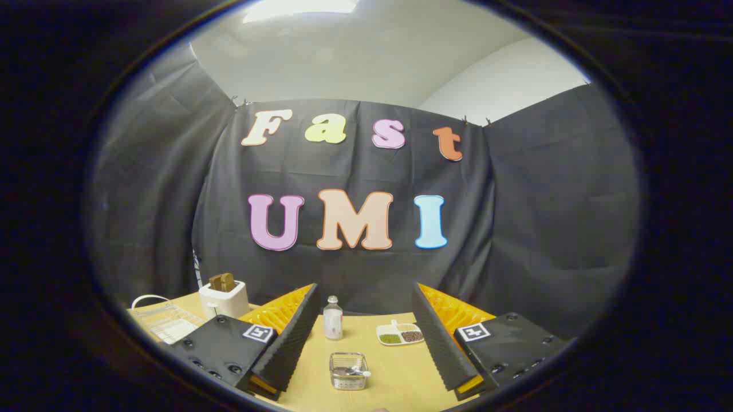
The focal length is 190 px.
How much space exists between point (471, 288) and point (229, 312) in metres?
1.033

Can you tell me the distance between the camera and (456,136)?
1.052 meters

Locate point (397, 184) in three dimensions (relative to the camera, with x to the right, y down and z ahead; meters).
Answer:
(0.134, -0.167, 0.924)

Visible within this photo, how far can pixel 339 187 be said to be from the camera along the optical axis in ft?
2.905

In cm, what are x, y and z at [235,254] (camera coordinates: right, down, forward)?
(-68.5, 24.0, 74.8)

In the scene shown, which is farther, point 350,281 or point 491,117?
point 491,117

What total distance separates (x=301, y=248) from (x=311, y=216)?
17.4 cm

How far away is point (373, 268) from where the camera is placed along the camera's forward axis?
81.1 centimetres

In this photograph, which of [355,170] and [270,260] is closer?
[270,260]

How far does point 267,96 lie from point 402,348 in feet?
9.336

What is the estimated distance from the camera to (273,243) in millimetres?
791

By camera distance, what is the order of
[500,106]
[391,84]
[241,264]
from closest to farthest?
[241,264] < [500,106] < [391,84]

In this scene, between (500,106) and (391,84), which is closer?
(500,106)

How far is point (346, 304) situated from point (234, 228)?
70.8 centimetres

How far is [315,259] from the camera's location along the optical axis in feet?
2.623

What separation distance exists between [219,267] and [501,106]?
7.186 feet

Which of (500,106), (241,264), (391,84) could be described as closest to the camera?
(241,264)

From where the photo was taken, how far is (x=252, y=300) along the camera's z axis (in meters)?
0.712

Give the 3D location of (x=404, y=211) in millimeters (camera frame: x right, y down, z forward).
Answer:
(165, -12, 895)

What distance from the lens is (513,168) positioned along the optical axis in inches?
32.04

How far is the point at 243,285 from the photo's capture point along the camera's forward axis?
516 mm

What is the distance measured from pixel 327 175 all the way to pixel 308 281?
58.6 centimetres

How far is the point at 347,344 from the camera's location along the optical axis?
1.463 feet
